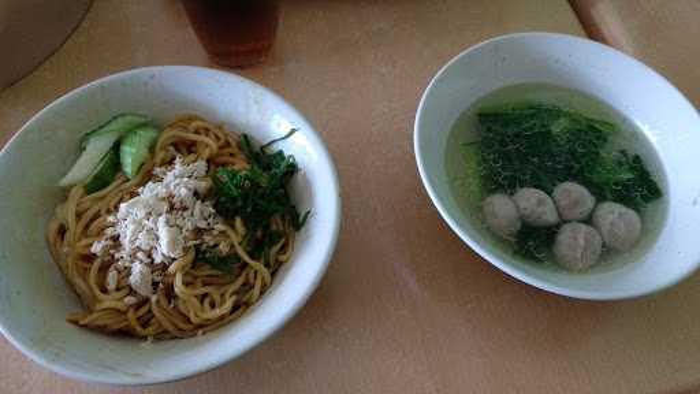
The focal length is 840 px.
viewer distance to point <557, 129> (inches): 20.8
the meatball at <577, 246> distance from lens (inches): 18.1
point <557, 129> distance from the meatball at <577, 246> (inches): 3.9
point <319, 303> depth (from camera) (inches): 18.2
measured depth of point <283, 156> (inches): 18.7
